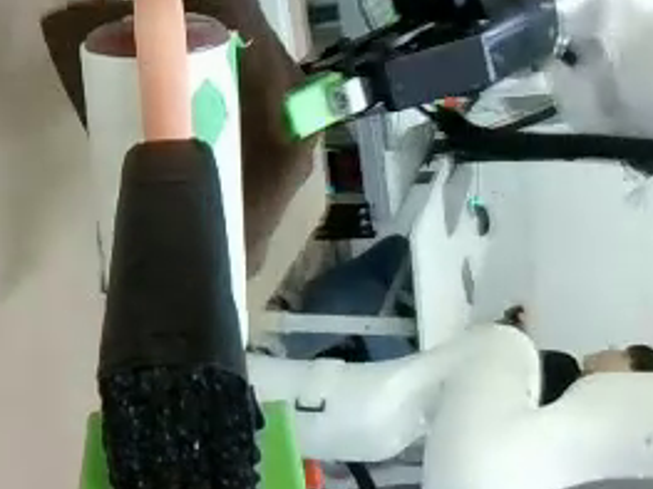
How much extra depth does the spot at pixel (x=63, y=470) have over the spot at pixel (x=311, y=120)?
approx. 5.1 inches
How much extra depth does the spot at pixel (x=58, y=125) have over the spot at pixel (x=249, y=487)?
approx. 16.5 inches
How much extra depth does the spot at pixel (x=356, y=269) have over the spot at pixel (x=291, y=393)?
approx. 60.8 inches
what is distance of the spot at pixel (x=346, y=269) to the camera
approx. 100.3 inches
